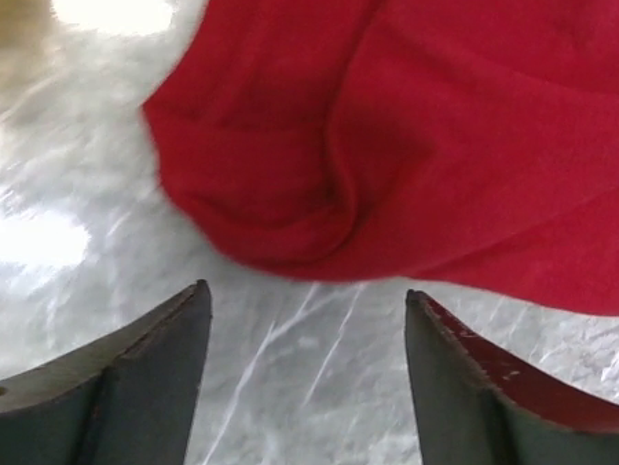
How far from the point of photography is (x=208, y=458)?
0.751 ft

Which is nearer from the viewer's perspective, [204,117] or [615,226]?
[204,117]

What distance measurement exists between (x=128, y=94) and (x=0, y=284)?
79 millimetres

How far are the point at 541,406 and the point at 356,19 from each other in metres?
0.154

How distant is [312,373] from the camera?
230 millimetres

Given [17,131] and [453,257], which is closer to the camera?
[17,131]

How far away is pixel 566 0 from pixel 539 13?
1.2 centimetres

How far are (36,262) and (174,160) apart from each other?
0.060 m

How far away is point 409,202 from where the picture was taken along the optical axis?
0.194m

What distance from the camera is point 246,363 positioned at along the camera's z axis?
221 millimetres

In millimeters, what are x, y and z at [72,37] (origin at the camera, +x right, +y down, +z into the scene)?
(-75, -62, 173)

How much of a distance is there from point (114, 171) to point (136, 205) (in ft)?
0.046

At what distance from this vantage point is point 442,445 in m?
0.104

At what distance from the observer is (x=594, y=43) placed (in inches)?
8.49

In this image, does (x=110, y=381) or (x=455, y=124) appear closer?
(x=110, y=381)

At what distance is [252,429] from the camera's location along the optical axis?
0.756ft

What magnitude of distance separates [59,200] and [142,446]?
0.114 m

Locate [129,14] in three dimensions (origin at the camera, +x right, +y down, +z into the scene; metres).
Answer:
(-0.058, -0.070, 0.176)

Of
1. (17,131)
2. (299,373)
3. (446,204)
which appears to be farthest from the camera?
(299,373)

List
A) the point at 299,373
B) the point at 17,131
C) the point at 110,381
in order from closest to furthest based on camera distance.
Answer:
the point at 110,381, the point at 17,131, the point at 299,373

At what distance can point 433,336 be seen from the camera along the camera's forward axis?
0.366ft

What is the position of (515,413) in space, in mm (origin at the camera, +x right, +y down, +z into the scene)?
(26, 23, 67)

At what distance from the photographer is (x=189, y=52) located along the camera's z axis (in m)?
0.180
